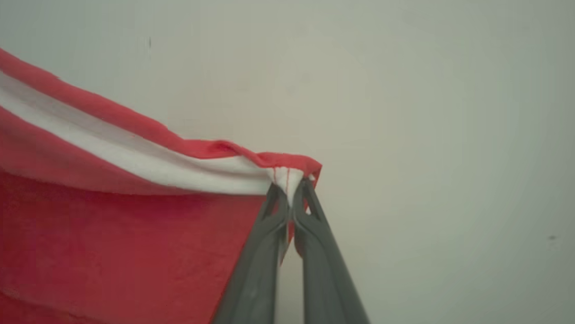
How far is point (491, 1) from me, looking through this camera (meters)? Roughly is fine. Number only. 0.25
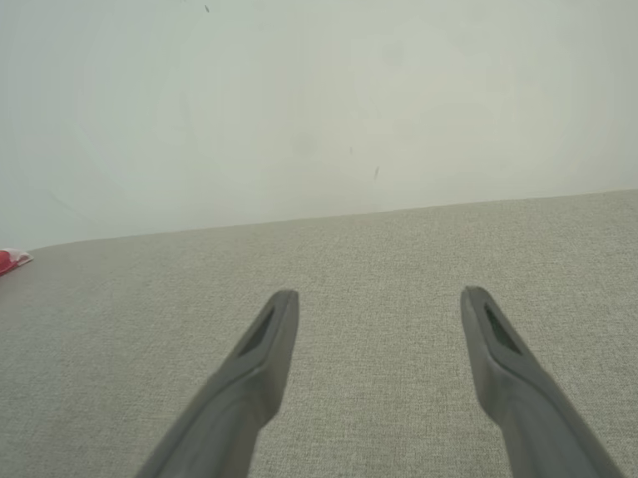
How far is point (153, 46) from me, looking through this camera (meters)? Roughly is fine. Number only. 0.65
